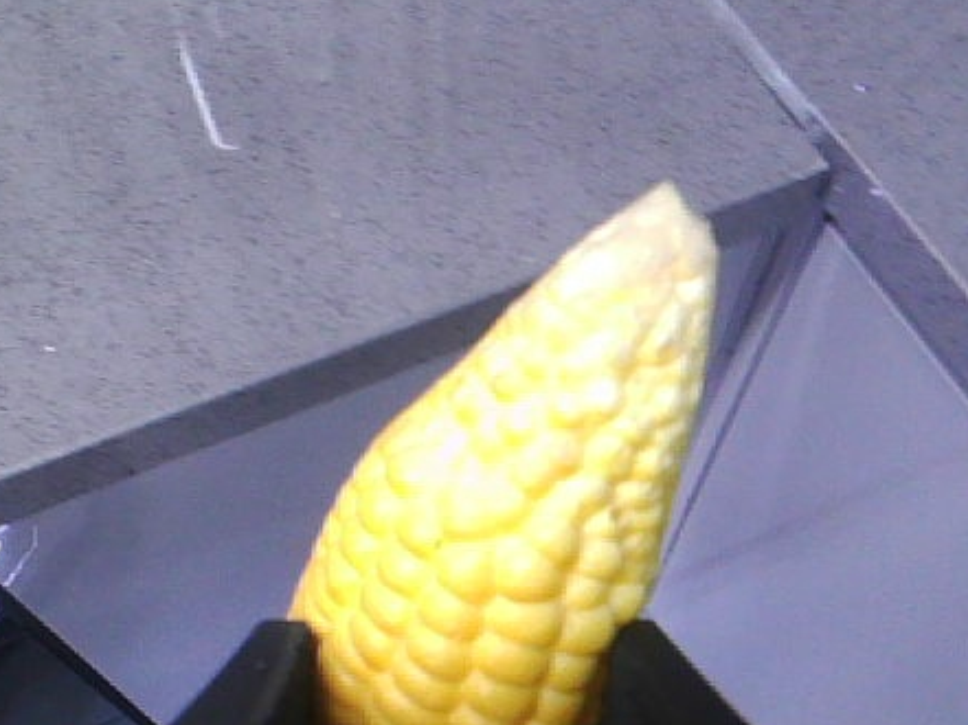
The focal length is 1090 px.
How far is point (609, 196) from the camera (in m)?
0.50
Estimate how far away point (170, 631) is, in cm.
71.0
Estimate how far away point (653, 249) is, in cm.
10.8
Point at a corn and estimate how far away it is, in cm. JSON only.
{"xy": [488, 550], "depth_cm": 10.4}
